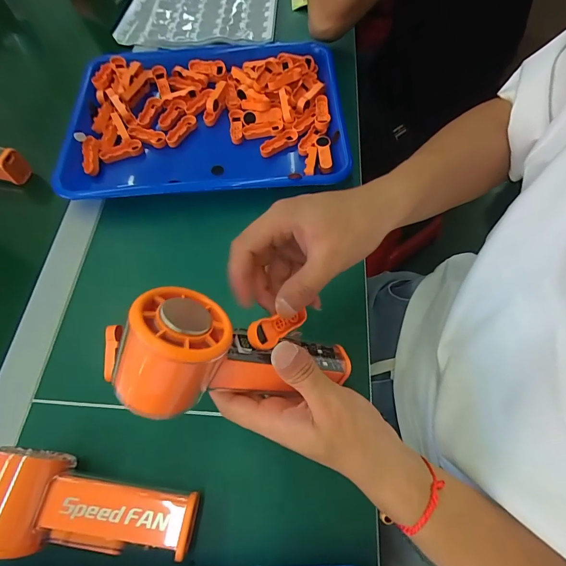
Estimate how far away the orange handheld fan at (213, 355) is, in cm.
22.5
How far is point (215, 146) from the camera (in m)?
0.406
